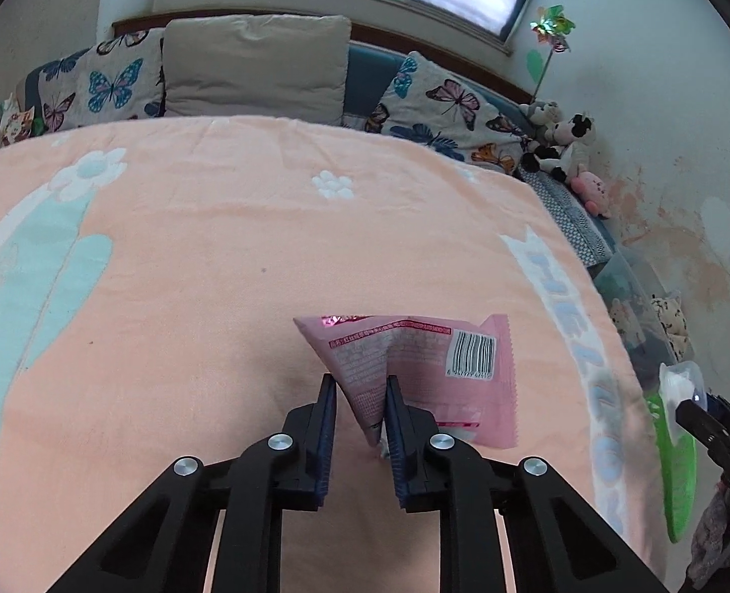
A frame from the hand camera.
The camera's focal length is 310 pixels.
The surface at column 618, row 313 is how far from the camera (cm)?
66.9 centimeters.
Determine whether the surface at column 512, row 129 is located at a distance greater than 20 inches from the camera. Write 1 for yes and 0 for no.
1
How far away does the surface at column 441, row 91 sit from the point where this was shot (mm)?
853 millimeters.
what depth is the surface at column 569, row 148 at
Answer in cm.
93.2 centimeters.
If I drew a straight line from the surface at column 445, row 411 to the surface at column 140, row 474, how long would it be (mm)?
151 millimeters.
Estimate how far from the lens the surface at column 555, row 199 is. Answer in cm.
97.7 centimeters.
